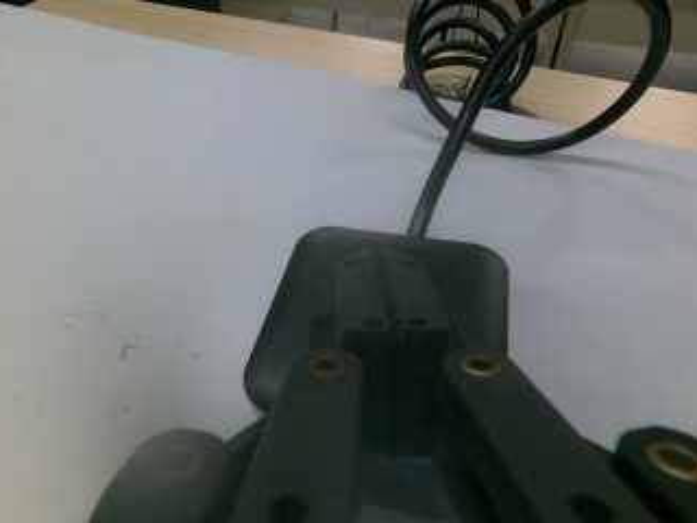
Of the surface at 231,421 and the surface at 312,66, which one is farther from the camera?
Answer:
The surface at 312,66.
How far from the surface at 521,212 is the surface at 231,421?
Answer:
Approximately 0.155 m.
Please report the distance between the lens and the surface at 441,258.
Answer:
Approximately 0.131 m.
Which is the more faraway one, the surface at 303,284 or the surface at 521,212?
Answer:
The surface at 521,212.
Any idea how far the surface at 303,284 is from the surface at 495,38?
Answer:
Approximately 0.262 m.
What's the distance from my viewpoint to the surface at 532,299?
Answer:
Approximately 0.190 m.
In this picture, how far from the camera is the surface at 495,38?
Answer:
Approximately 0.308 m.
